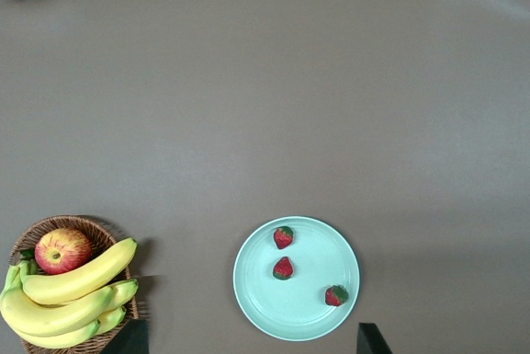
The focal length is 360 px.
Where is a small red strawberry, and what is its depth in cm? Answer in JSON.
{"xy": [337, 295], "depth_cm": 55.4}
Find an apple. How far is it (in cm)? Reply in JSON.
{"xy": [63, 249], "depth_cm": 53.3}
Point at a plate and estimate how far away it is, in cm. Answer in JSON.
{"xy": [289, 310], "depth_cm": 58.2}
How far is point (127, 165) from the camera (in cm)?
59.0
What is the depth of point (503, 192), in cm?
56.1
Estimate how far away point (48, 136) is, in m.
0.594
